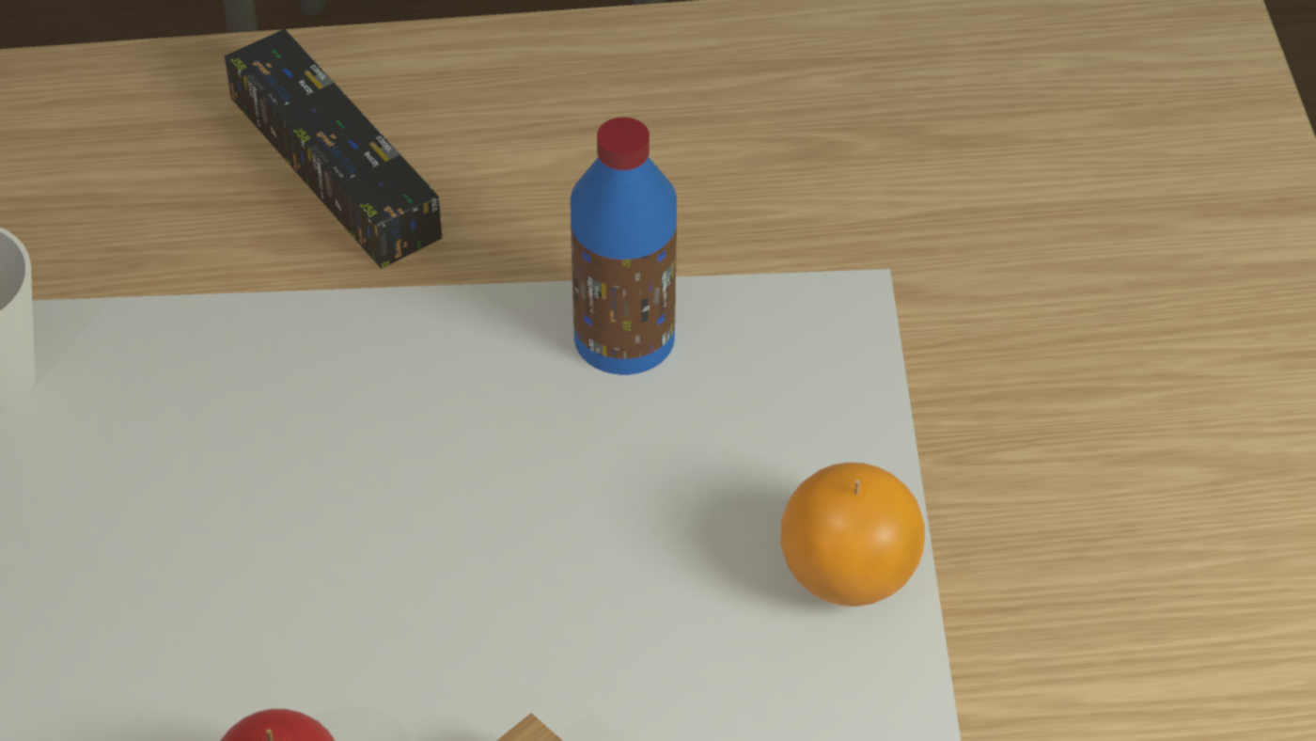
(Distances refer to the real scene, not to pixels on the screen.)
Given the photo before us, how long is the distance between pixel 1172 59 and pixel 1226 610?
0.46 metres

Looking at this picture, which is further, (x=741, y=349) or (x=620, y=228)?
(x=741, y=349)

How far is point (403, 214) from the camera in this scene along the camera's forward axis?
1687 mm

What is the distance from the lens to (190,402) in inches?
64.44

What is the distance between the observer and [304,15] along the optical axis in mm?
3022

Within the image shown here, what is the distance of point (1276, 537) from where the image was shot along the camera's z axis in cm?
157.5

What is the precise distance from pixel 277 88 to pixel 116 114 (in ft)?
0.40

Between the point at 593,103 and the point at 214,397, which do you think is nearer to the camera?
the point at 214,397

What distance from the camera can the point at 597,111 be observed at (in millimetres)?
1803

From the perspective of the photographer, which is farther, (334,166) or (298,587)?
(334,166)

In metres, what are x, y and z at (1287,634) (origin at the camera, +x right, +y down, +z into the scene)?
(0.354, 0.148, 1.531)

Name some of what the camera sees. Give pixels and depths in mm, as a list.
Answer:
- box (334,149): 1722 mm

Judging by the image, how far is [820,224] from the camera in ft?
5.70

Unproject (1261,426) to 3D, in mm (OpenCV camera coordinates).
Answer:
(362, 34, 1630)

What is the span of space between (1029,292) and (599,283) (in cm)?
28.6

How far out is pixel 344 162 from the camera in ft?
5.62

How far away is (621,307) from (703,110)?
24.6 cm

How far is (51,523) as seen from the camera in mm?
1577
